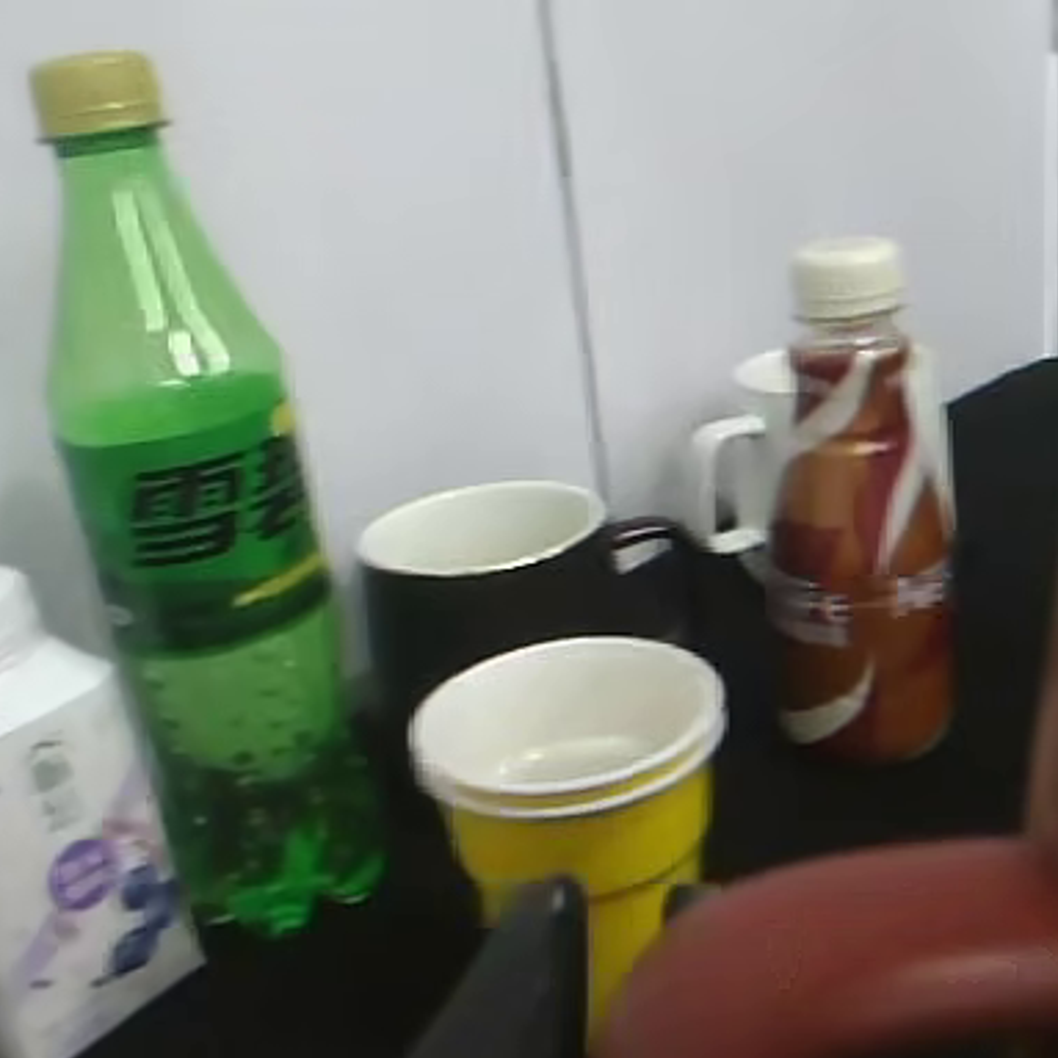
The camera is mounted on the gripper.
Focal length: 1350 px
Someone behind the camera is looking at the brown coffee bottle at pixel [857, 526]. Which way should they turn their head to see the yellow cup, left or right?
left
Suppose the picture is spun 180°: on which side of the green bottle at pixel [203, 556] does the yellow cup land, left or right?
left
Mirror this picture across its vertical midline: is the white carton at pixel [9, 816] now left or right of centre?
right
